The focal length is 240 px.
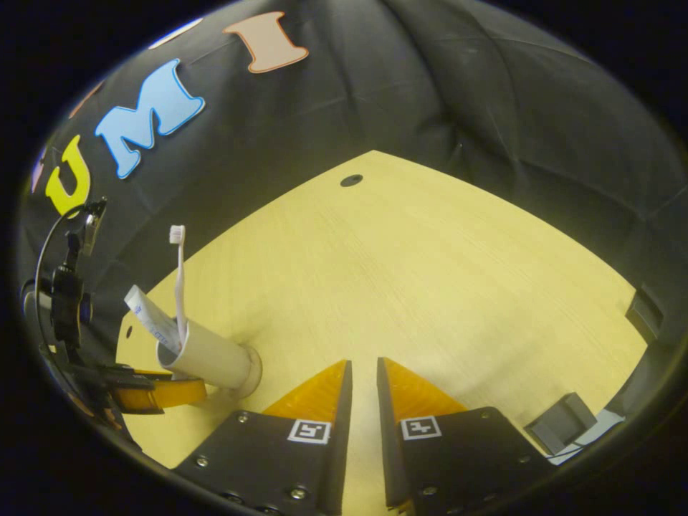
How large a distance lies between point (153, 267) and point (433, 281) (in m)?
0.803

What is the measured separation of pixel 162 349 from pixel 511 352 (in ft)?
1.132

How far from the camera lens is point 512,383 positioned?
13.3 centimetres

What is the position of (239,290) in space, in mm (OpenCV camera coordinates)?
(-180, 59, 373)

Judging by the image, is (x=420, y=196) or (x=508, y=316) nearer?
(x=508, y=316)

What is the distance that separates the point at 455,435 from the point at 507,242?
0.867 feet

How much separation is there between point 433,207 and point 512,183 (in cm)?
31.6

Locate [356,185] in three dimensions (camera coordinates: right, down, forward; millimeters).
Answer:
(26, -180, 492)

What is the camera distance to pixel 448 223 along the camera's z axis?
30.1 centimetres

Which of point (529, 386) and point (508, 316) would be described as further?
point (508, 316)

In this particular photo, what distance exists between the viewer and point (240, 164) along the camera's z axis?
0.519 m

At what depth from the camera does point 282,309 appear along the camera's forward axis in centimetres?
30.0

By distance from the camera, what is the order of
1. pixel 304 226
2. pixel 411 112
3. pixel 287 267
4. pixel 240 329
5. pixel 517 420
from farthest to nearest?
pixel 411 112, pixel 304 226, pixel 287 267, pixel 240 329, pixel 517 420

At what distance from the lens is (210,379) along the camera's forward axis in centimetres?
18.5

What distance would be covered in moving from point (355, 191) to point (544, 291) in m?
0.393

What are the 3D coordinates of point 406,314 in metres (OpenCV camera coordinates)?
(0.064, 0.065, 0.229)

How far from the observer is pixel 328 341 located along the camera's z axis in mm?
240

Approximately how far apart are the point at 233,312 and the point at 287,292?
0.106m

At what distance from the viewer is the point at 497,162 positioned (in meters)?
0.453

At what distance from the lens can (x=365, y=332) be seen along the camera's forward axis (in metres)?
0.233

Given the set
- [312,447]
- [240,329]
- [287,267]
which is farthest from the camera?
[287,267]

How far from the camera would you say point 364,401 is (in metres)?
0.176

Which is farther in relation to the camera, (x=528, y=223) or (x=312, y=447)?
(x=528, y=223)
